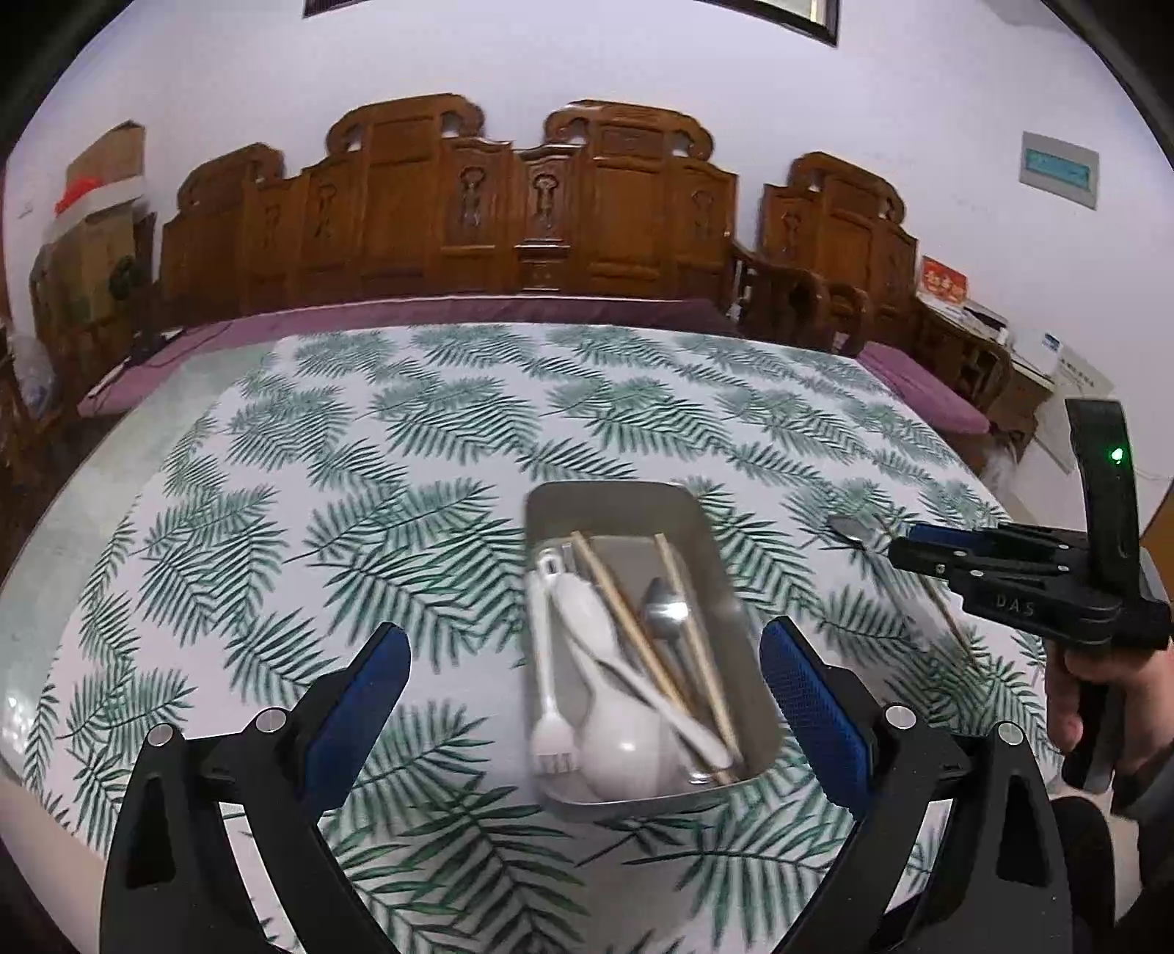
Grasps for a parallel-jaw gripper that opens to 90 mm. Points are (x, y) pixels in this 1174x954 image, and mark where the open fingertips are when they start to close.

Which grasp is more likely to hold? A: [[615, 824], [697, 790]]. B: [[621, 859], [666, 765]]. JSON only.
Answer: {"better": "B", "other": "too_narrow"}

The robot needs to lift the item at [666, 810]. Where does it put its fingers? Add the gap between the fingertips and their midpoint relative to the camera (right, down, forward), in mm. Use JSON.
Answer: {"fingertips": [[638, 837], [639, 785]], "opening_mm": 27, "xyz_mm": [25, 148, 176]}

